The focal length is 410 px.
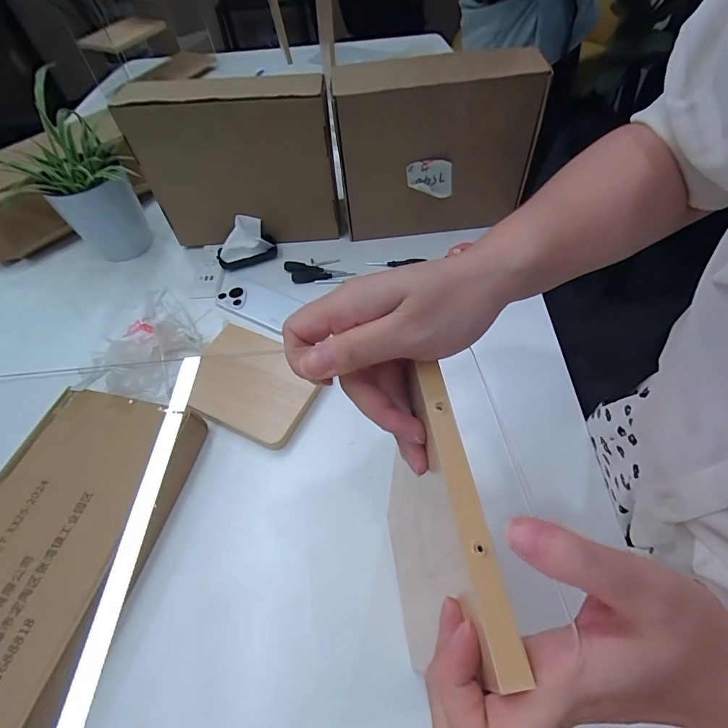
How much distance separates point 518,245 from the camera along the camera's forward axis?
0.703 ft

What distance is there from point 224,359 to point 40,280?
546 millimetres

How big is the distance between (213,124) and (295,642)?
0.768 meters

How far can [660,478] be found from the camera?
275mm

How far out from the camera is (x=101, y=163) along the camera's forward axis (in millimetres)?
721

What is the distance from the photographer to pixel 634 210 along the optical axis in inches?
10.25

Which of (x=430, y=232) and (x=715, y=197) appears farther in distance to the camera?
(x=430, y=232)

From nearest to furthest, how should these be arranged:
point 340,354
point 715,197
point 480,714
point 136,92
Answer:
1. point 480,714
2. point 340,354
3. point 715,197
4. point 136,92

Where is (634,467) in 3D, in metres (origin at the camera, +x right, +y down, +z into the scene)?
(0.242, 0.092, 0.365)

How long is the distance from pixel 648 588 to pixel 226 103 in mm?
748

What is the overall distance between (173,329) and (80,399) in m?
0.164

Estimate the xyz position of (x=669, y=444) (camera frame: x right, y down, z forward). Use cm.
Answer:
(20.8, 5.5, 27.8)

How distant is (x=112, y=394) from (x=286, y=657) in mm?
410

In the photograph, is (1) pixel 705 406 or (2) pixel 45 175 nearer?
(1) pixel 705 406

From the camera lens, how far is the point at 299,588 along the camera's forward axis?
445mm

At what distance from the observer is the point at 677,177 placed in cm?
28.2

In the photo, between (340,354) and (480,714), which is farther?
(340,354)

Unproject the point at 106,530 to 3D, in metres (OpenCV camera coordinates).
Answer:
(-0.288, 0.186, 0.457)

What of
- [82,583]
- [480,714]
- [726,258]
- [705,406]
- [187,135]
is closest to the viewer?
[480,714]

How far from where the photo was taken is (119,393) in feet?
1.933

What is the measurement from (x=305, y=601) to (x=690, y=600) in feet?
1.264

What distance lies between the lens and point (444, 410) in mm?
196

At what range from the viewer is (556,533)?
152 millimetres
